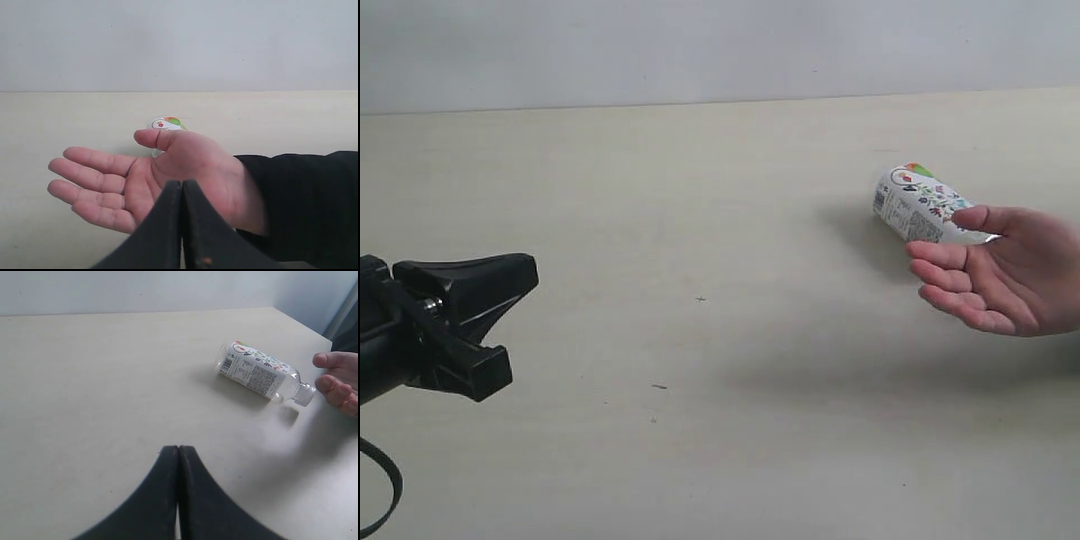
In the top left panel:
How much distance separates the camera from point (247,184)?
220 mm

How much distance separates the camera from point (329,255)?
205 mm

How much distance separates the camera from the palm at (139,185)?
229 mm

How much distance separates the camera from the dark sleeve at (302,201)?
205 mm

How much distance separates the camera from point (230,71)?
656 mm

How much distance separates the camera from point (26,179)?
429 mm

